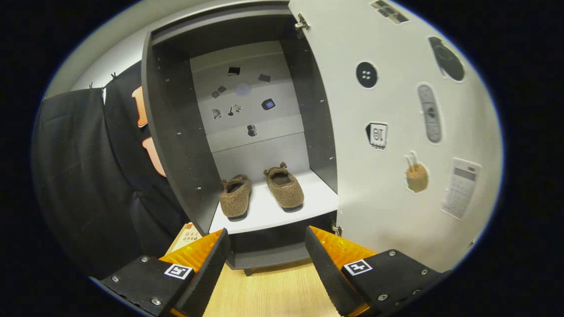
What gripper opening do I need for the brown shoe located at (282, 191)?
approximately 0.069 meters
